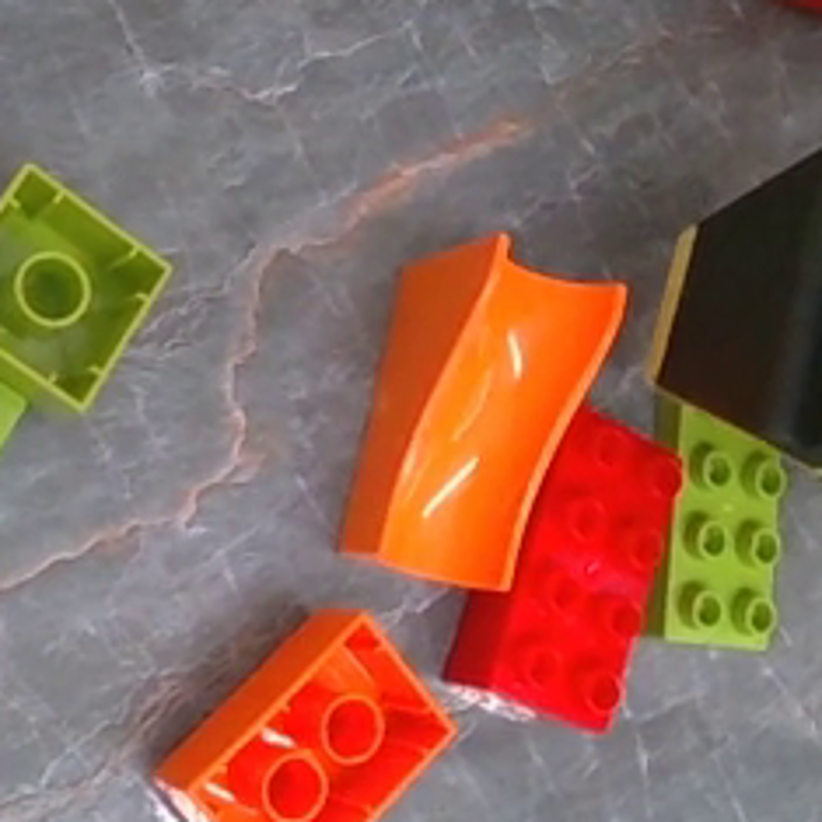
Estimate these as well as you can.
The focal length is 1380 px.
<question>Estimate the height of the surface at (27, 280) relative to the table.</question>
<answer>0.017m</answer>
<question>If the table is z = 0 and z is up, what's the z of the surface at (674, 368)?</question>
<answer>0.041m</answer>
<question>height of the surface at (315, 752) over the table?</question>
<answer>0.020m</answer>
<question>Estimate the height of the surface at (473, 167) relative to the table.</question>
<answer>0.000m</answer>
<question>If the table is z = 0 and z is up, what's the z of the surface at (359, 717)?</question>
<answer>0.020m</answer>
